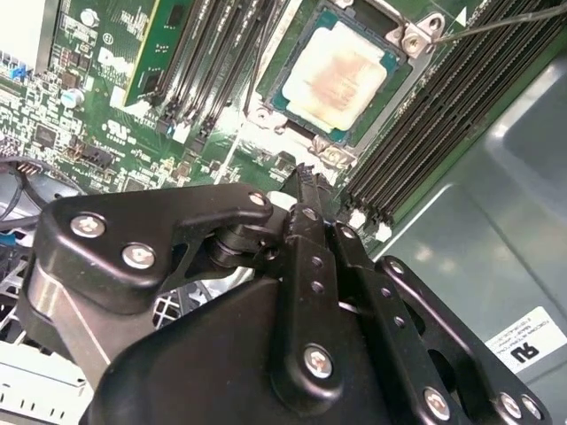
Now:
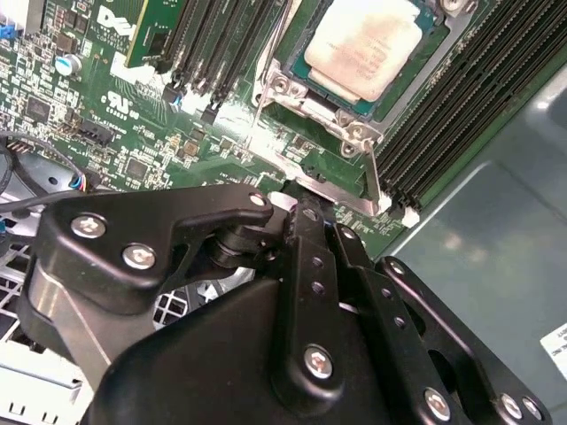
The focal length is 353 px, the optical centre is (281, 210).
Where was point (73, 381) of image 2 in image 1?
[78, 380]
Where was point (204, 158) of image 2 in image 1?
[195, 178]
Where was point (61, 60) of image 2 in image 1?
[66, 95]
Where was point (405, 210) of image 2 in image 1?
[378, 225]
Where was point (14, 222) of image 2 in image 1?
[23, 234]
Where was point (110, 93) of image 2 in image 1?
[110, 121]
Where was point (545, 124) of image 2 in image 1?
[501, 151]
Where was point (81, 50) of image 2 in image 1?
[84, 84]
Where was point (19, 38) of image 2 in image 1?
[29, 75]
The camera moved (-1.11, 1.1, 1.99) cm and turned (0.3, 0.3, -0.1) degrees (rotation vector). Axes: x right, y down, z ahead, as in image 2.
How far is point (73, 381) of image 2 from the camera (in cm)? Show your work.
In image 1: (78, 380)
Lens distortion: small
Without the rotation = (78, 380) rotated by (-0.3, -0.3, 0.1) degrees = (75, 382)
Parallax in x = 75 - 73 = 2 px, too small to triangulate
Depth by eye: about 19.3 cm
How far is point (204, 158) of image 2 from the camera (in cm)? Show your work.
In image 1: (195, 178)
Lens distortion: small
Without the rotation = (195, 178) rotated by (-0.3, -0.3, 0.1) degrees = (193, 180)
Parallax in y = 180 - 158 = 22 px
Pixels from centre = 180 - 210 = -30 px
Depth = (focal length * move down - pixels from centre * move ahead) / parallax = (353 * 1.1 - (-30) * 1.99) / 22 = (388.3 - (-59.7)) / 22 = 448 / 22 = 20.4 cm
